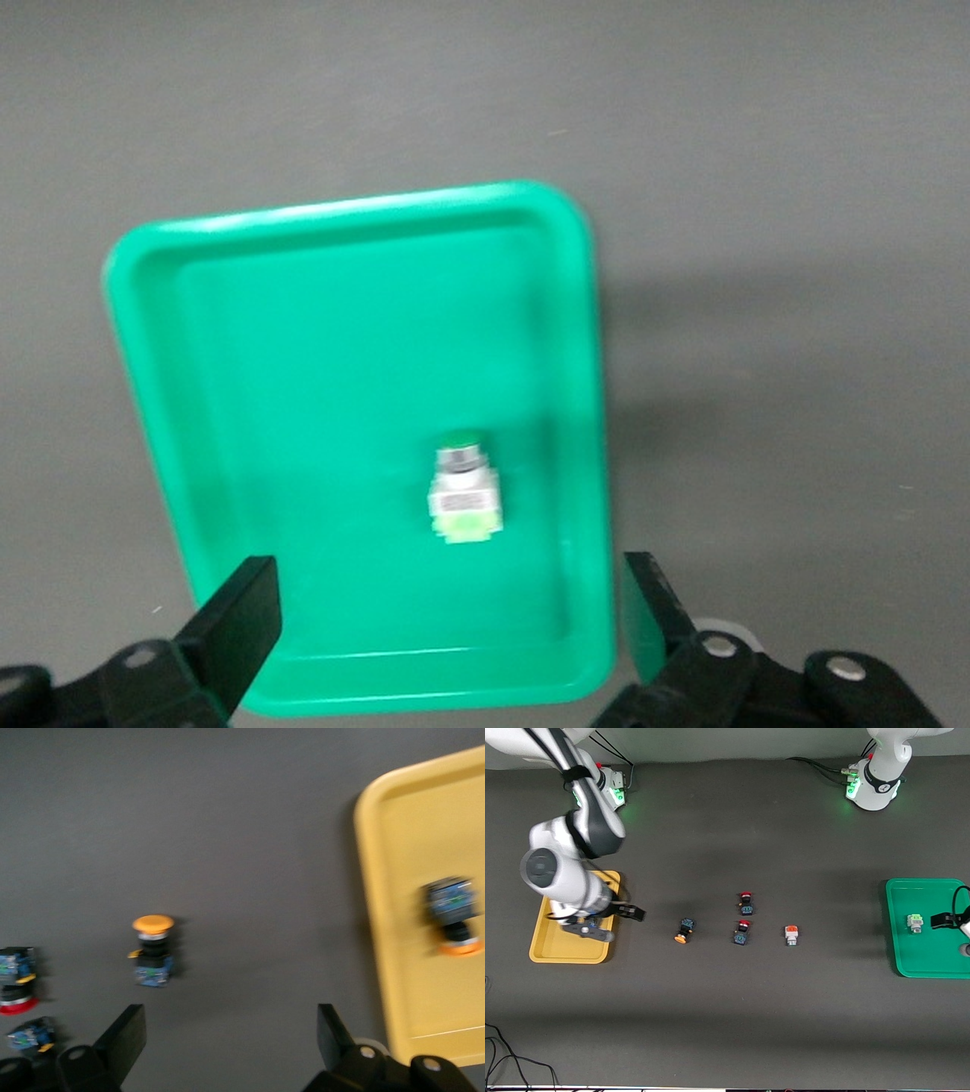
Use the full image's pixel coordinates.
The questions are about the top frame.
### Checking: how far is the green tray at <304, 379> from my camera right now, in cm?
35.7 cm

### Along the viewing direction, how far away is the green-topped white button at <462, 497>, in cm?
34.5 cm

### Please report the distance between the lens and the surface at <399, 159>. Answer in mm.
319 mm

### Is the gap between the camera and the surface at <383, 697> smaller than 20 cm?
No

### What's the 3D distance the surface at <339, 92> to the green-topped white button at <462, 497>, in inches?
9.2 in

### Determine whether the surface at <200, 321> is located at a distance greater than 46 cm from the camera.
No

